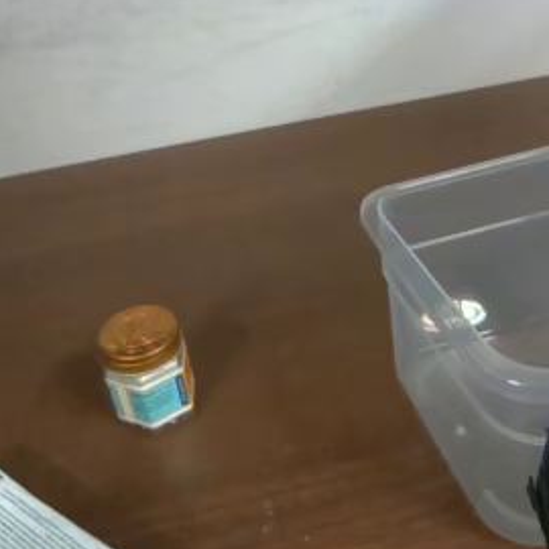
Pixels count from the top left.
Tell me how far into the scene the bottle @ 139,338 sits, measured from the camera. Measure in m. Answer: 0.316 m.
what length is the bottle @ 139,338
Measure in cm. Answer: 6.1 cm.
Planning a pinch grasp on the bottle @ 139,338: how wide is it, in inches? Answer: 1.5 in.
